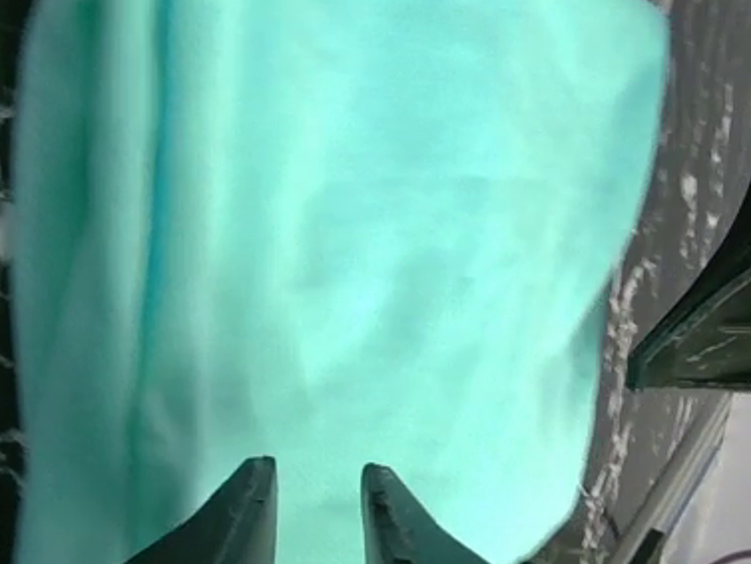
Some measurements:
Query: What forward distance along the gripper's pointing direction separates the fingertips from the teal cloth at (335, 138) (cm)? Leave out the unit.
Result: 5.8
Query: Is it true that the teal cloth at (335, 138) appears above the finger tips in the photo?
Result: yes
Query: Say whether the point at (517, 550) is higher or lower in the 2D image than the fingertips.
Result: lower
